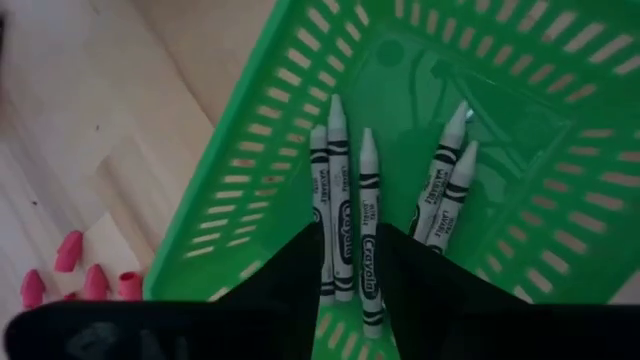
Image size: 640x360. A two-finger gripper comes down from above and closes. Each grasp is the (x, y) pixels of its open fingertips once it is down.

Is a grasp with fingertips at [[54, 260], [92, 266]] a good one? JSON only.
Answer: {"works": true}

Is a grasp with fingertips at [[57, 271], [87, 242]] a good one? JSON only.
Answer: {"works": false, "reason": "slips"}

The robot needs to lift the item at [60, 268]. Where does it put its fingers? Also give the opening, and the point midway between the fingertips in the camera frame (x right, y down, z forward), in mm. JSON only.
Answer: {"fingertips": [[48, 253], [97, 261]], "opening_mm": 45, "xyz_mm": [-162, 48, 208]}

